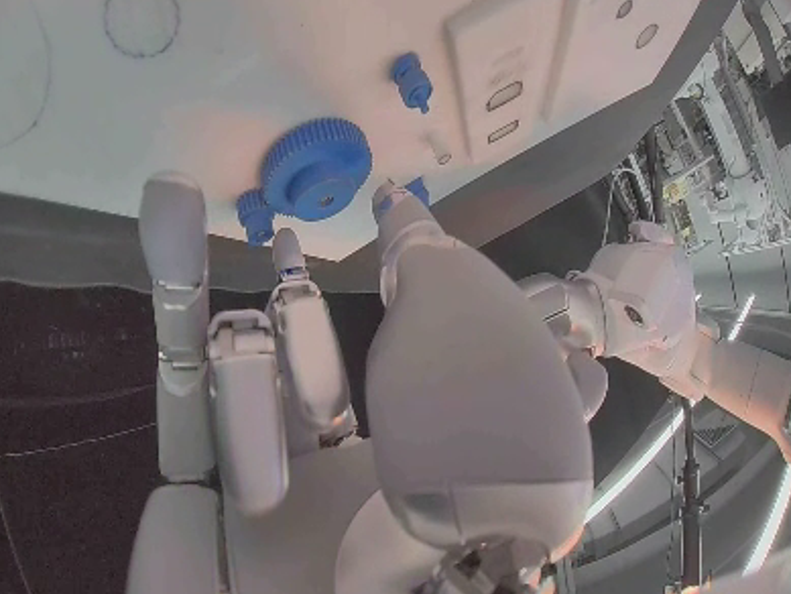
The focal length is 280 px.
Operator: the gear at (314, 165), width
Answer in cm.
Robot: 5.8
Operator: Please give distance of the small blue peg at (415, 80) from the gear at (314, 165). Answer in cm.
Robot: 5.8
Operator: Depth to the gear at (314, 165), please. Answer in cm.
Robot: 13.0
